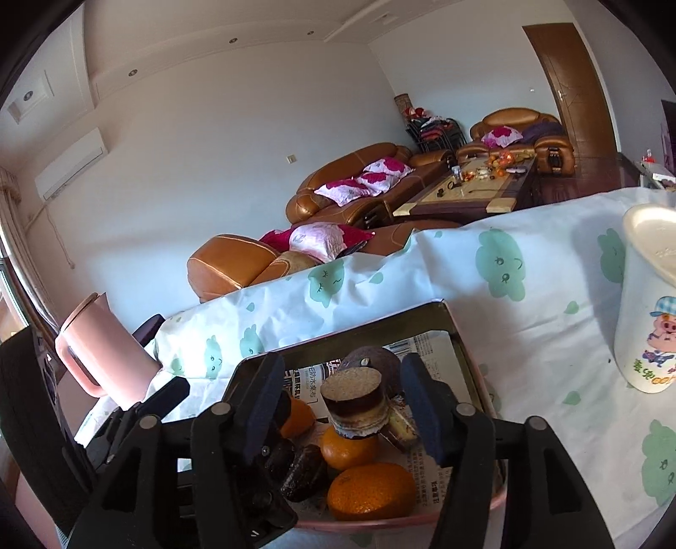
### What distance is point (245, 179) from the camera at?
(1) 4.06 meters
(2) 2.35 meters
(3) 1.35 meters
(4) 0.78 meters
(2) 2.35 meters

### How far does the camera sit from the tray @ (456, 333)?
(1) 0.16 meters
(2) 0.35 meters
(1) 0.16 meters

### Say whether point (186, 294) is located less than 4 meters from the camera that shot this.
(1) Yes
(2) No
(1) Yes

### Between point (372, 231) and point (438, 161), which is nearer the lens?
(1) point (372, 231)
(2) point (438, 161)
(1) point (372, 231)

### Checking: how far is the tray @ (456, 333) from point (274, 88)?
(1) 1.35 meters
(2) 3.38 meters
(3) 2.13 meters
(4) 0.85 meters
(2) 3.38 meters

